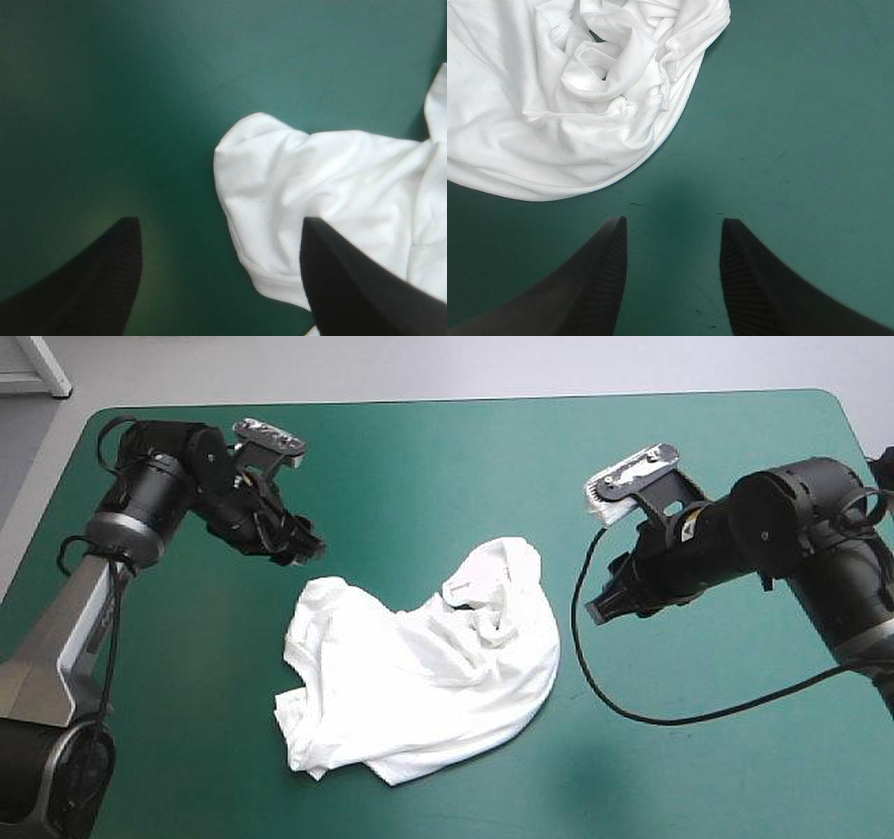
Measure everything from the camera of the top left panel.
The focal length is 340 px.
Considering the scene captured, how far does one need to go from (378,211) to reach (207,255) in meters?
0.12

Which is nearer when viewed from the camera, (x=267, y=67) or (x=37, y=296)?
(x=37, y=296)

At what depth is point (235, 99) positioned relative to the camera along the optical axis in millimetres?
247

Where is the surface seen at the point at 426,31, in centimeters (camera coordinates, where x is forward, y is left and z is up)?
(23.9, -14.1, 8.2)

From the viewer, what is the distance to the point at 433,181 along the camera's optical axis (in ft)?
0.79

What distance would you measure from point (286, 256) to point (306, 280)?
5.08 inches

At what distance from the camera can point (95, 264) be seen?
8.5cm

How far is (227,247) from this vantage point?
251 mm

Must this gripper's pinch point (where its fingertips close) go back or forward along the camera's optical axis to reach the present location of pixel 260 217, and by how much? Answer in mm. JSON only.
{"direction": "forward", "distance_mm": 122}

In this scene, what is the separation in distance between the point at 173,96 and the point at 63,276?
0.18 metres

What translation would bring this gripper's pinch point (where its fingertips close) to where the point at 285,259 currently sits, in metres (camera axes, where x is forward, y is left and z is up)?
(0.113, -0.042, -0.042)

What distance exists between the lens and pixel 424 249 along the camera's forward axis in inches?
9.56

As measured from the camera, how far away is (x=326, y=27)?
24.3cm

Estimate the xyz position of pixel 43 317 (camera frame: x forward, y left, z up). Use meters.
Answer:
(0.063, 0.032, -0.030)

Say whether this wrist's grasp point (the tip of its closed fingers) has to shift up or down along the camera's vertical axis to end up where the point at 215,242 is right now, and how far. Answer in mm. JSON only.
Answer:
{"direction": "down", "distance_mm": 35}

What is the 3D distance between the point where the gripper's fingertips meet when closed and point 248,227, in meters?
0.12

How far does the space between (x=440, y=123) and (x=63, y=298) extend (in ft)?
0.83

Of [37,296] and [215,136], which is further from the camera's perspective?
[215,136]

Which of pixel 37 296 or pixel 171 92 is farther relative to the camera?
pixel 171 92

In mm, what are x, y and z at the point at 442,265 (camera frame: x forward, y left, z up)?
(243, -154, -79)

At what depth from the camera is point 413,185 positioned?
0.794 feet

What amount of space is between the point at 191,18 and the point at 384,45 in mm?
136

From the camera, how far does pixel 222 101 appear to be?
24.8 centimetres

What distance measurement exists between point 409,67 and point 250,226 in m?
0.15

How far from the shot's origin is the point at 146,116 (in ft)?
0.82
